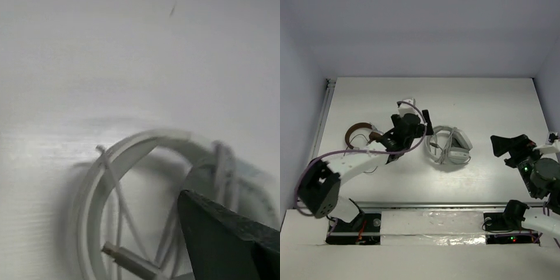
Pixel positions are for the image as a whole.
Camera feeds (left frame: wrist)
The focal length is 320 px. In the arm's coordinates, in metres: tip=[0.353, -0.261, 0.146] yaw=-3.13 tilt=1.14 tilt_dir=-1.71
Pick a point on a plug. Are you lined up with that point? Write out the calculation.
Plug: pixel (119, 251)
Where the gripper would land if lowered straight down: (38, 214)
Error right in the picture: about 0.056 m
Error up in the picture: about -0.031 m
Picture right, in the arm's axes = (cos(yaw), sin(yaw)) = (cos(-3.13), sin(-3.13)) = (-1.000, -0.012)
Picture up, in the arm's axes = (-sin(yaw), cos(yaw)) = (0.012, -1.000)
Move = error right * picture right + error up * picture up = 0.056 * (-1.000, -0.012) + (-0.031) * (0.012, -1.000) = (-0.056, 0.030) m
Target = tip + move = (0.353, -0.261) + (-0.056, 0.030) = (0.297, -0.231) m
Length of the move = sqrt((-0.056)^2 + 0.030^2) = 0.064 m
Lined up (within 0.02 m)? 0.064 >= 0.02, so no
